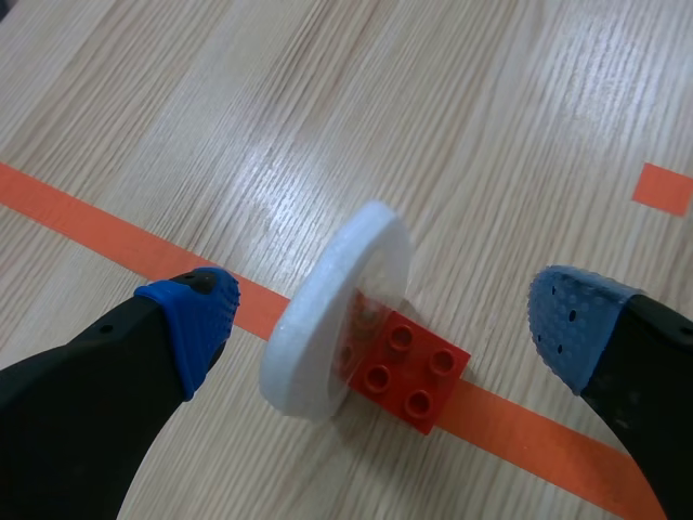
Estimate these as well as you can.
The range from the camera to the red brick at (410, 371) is 15.7 cm.
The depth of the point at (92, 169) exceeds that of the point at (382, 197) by 3.9 cm.
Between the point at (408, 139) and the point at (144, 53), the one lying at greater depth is the point at (144, 53).
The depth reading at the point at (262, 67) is 23.7 cm.
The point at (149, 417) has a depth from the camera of 8.9 cm.
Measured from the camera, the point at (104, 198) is 23.0 cm away.
